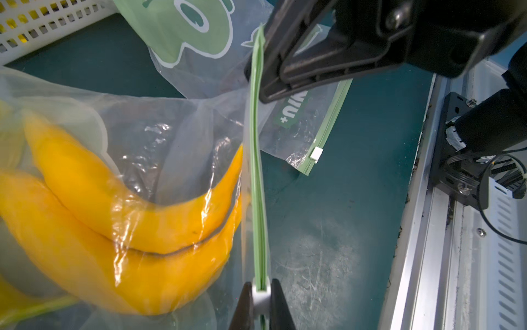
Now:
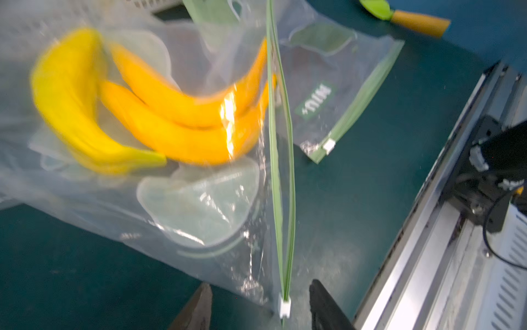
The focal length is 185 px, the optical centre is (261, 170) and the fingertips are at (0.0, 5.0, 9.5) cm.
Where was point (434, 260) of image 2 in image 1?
[437, 250]
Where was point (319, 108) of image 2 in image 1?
[298, 113]
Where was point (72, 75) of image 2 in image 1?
out of view
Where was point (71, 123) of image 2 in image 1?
out of view
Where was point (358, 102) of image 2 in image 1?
[337, 100]
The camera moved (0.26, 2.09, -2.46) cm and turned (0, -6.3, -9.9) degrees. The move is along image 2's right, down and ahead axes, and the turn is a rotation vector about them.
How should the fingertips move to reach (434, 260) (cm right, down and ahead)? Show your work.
In image 1: (437, 250)
Lens distortion: small
With the camera's turn undone = (437, 250) rotated by (0, 6.3, 9.9) degrees = (461, 294)
Parallax in y = 294 - 260 = 34 px
Pixels from centre = 294 - 170 = 124 px
Depth = (focal length * move down - pixels from centre * move ahead) / parallax = (185 * 2.09 - 124 * (-2.46)) / 34 = (386.65 - (-305.04)) / 34 = 691.69 / 34 = 20.3 cm
Right of the camera ≈ 19.2 cm
Down from the camera ≈ 9.3 cm
Offset = (right, down, depth) - fingertips = (19.2, 9.3, 20.3) - (0.0, 5.0, 9.5) = (19.2, 4.3, 10.8) cm
Between the fingers? no
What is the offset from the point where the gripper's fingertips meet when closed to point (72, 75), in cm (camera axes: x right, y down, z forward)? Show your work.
In image 1: out of view, so can't triangulate
Depth ≈ 15.2 cm
Right of the camera ≈ -15.6 cm
Down from the camera ≈ -7.4 cm
Offset = (right, down, depth) - fingertips = (-15.6, -7.4, 15.2) - (0.0, 5.0, 9.5) = (-15.6, -12.4, 5.7) cm
Between the fingers? no
